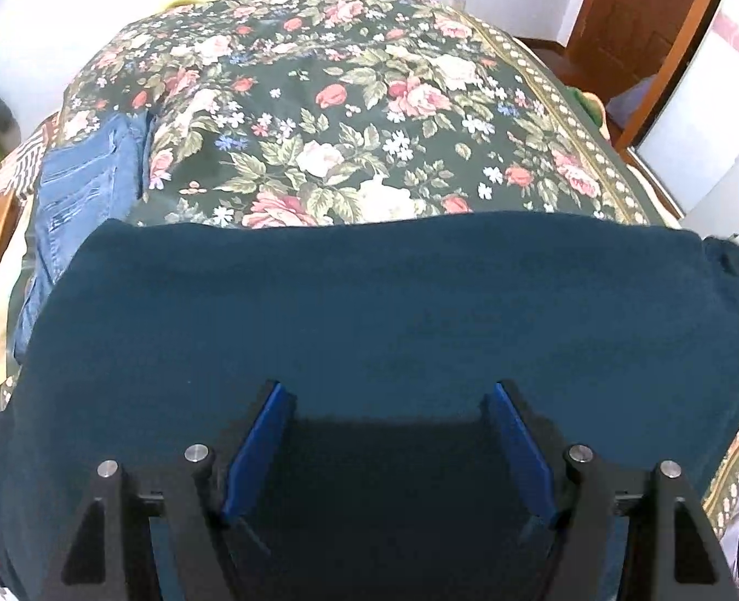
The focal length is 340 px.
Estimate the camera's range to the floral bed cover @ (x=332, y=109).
About 25.0 centimetres
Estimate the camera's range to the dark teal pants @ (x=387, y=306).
About 15.4 centimetres
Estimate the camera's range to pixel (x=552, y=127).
About 27.6 centimetres
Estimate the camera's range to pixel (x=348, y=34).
About 34.2 centimetres
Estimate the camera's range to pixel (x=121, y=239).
About 15.2 centimetres
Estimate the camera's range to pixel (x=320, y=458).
About 11.9 centimetres
